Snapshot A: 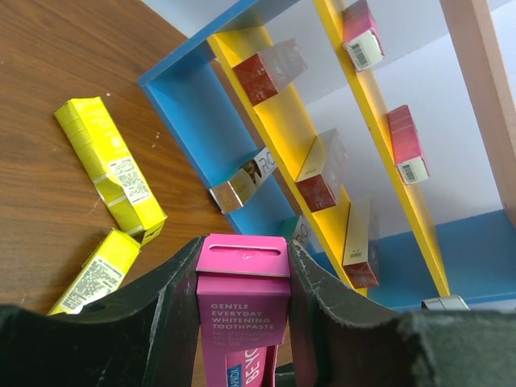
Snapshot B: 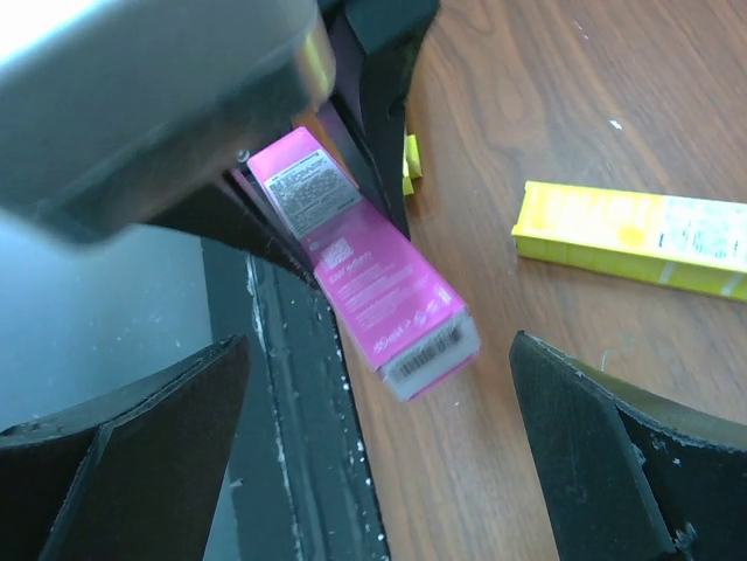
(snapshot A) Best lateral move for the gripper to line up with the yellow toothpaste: left.
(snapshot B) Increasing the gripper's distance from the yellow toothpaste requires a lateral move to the left.
